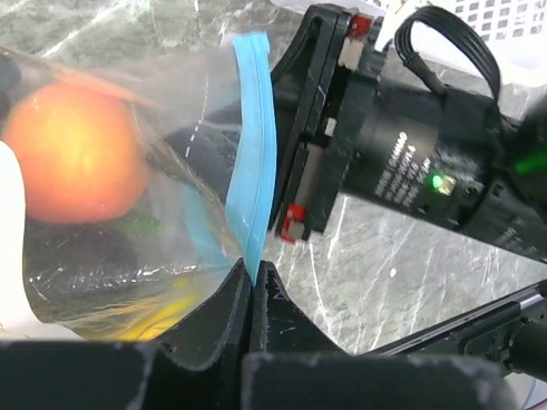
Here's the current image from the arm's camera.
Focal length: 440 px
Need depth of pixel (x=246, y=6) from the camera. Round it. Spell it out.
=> thirty-three centimetres
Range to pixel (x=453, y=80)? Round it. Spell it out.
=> forty-four centimetres
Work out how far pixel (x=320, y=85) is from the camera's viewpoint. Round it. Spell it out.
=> seventeen centimetres
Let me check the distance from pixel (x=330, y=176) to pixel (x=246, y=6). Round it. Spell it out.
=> twenty-one centimetres
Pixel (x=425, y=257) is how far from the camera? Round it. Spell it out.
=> forty-five centimetres
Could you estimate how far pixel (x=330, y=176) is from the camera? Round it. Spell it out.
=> eighteen centimetres
